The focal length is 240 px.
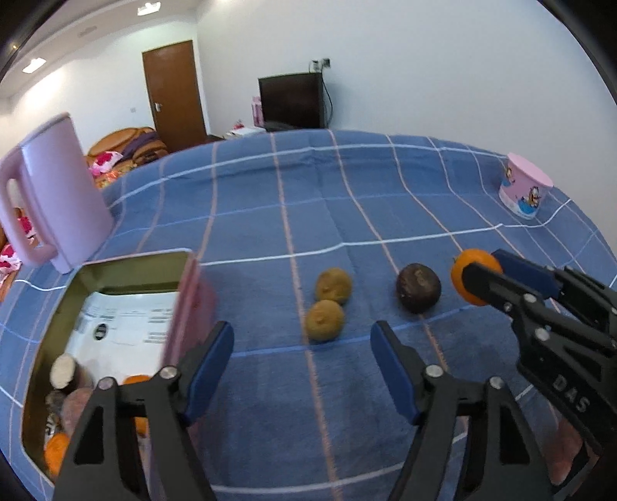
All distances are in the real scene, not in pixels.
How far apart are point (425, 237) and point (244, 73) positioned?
108.41 inches

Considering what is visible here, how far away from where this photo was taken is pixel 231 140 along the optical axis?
31.2 cm

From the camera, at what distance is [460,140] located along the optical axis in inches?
32.09

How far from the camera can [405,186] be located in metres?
0.304

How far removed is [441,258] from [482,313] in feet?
0.227

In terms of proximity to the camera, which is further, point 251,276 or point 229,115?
point 229,115

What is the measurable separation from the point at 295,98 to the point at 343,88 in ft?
1.197

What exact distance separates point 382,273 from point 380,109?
4.350 ft

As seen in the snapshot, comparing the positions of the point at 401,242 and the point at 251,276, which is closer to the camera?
the point at 251,276

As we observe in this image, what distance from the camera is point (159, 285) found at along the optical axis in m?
0.185

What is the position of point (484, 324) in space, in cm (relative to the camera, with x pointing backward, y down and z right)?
(-14.5, 4.9, 14.9)

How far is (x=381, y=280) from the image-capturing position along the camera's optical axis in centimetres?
18.7

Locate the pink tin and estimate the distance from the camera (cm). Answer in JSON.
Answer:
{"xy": [115, 308], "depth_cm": 17.3}

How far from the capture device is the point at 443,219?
0.249 metres

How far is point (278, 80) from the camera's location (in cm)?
137.8

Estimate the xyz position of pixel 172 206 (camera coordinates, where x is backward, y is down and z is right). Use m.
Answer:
(-0.289, -0.080, -0.181)

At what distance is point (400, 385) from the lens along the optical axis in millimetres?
71

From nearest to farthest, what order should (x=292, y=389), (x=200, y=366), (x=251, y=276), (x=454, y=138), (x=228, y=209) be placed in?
1. (x=200, y=366)
2. (x=292, y=389)
3. (x=251, y=276)
4. (x=228, y=209)
5. (x=454, y=138)
